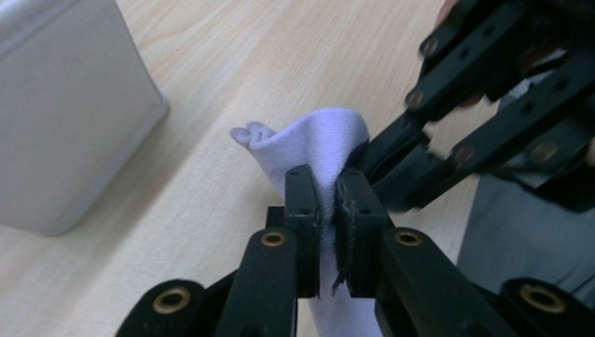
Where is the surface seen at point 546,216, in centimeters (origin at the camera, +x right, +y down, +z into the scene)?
(21.2, 4.1, 25.7)

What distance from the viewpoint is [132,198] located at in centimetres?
17.8

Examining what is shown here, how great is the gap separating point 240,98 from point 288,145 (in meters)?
0.114

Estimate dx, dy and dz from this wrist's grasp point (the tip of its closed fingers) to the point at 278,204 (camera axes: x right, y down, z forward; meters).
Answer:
(-0.021, 0.014, 0.075)

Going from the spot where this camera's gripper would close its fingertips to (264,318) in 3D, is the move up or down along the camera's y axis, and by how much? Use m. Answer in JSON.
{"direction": "down", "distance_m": 0.017}

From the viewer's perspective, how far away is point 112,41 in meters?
0.134

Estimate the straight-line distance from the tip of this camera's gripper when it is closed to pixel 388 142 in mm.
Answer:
38

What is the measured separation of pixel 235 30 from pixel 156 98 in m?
0.092

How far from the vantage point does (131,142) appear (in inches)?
7.18

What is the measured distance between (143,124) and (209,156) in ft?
0.144

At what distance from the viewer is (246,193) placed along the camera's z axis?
18.9 centimetres

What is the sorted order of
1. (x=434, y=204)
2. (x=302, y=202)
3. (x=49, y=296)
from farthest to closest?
1. (x=434, y=204)
2. (x=49, y=296)
3. (x=302, y=202)

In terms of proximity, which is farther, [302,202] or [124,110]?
[124,110]

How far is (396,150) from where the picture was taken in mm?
129

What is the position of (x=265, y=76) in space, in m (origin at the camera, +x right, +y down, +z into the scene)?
(-0.023, -0.068, 0.226)

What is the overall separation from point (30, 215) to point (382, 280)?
16.0 centimetres

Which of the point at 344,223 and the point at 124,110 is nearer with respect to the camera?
the point at 344,223

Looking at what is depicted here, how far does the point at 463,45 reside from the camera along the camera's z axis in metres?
0.115

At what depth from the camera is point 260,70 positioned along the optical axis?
0.227 m

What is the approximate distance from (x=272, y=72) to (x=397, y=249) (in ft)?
0.625

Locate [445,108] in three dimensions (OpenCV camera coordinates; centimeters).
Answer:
(6.3, -2.5, 12.8)

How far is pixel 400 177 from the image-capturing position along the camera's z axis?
0.124m

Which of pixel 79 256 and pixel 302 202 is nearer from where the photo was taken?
pixel 302 202

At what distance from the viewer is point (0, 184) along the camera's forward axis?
12.0 centimetres

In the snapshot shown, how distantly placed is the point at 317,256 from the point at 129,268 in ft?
0.431

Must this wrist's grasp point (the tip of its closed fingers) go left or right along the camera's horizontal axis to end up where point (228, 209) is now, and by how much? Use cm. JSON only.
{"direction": "left", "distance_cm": 5.1}

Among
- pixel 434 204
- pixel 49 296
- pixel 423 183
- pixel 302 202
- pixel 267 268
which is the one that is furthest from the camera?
pixel 434 204
